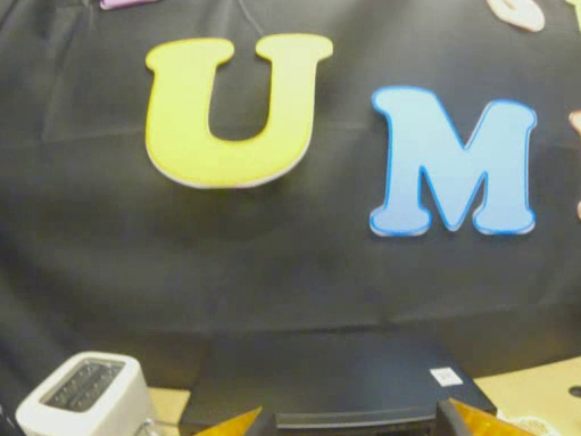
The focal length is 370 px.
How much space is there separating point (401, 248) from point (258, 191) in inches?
11.12

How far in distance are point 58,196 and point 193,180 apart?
0.289 metres

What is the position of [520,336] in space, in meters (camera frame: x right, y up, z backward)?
(0.509, -0.298, -0.656)

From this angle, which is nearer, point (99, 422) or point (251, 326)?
point (99, 422)

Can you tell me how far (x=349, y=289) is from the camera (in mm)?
640

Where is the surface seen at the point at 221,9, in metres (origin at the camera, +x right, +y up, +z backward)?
(-0.158, 0.478, -0.618)

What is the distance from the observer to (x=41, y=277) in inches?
24.10

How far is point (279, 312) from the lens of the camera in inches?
25.12

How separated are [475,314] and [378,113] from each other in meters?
0.496

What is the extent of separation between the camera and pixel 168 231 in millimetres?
619

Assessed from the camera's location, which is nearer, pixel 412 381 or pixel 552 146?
pixel 412 381

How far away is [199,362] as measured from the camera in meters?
0.639

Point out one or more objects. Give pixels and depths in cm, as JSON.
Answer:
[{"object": "black box-shaped electric oven", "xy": [334, 383], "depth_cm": 39.1}, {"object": "white toaster", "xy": [86, 405], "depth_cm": 35.3}]

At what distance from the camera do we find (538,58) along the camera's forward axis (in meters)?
0.632

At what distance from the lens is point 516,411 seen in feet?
1.610

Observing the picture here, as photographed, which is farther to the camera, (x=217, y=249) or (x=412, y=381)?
(x=217, y=249)

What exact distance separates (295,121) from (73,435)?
62.0 centimetres

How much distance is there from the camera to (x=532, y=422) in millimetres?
435
